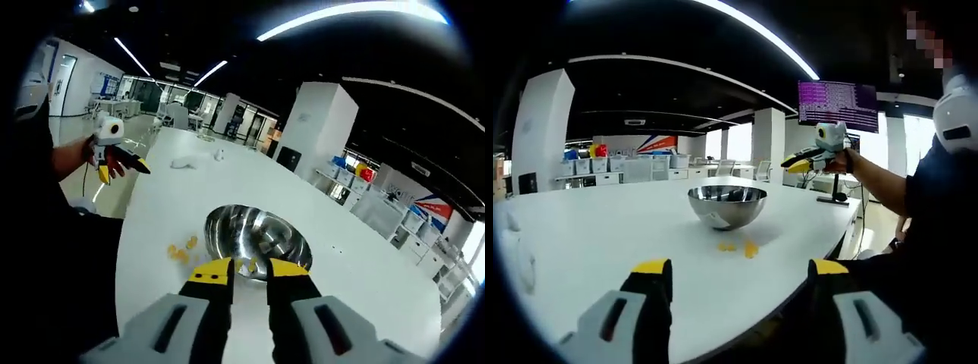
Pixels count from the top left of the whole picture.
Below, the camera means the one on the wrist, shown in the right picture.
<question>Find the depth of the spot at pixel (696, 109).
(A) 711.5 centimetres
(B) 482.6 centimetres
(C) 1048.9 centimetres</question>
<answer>(B)</answer>
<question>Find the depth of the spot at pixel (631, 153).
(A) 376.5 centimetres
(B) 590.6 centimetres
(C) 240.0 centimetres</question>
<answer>(B)</answer>
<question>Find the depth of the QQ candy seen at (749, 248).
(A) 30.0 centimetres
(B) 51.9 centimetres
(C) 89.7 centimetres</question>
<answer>(A)</answer>
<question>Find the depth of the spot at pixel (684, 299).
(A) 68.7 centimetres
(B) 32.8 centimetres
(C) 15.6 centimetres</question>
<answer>(C)</answer>
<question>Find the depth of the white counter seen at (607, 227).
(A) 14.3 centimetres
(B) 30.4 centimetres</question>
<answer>(B)</answer>
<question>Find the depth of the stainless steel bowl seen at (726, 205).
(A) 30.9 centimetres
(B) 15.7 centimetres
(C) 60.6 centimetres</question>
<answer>(A)</answer>
